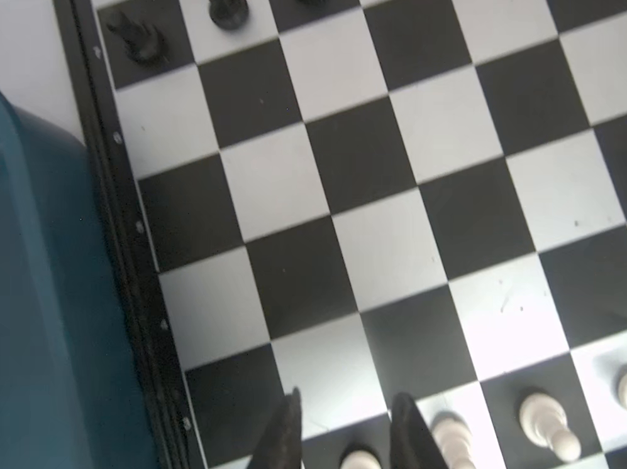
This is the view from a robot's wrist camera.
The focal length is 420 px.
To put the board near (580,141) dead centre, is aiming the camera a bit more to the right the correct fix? Yes.
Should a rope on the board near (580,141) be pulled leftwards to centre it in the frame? Yes.
